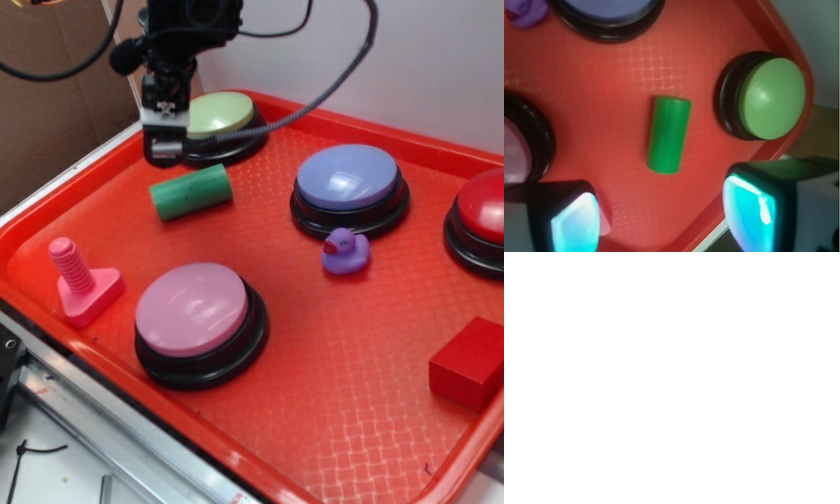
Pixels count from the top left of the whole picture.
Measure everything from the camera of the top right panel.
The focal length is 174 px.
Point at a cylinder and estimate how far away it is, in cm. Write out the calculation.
Position in the image: (668, 134)
Opposite edges: (662, 174), (674, 96)
Span in pixels = √((674 - 662)² + (174 - 96)²) = 79 px
Actual span ≈ 6.1 cm
Depth = focal length × actual span / span in pixels = 174 × 6.1 / 79 = 13.4 cm
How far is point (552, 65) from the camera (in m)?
0.12
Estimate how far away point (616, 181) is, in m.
0.16
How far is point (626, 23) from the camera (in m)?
0.11
